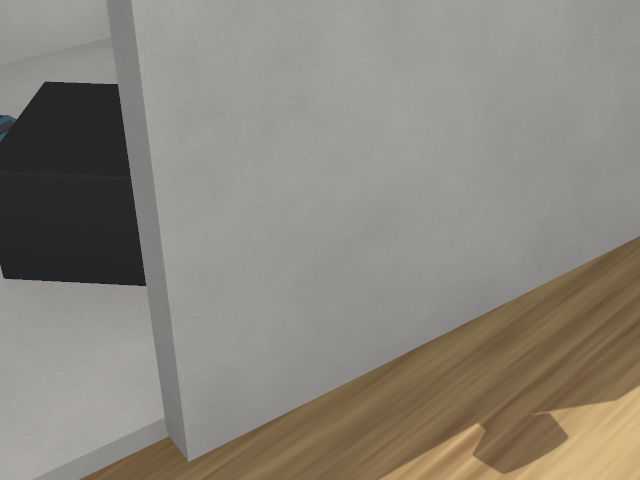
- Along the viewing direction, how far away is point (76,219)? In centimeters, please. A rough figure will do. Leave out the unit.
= 32
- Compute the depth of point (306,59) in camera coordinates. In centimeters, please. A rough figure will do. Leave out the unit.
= 23
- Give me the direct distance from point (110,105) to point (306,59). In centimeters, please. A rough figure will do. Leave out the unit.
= 14
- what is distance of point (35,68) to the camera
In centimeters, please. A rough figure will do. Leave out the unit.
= 48
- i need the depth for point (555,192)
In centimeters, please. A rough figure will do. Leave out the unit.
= 32
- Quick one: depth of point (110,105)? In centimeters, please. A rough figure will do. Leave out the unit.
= 35
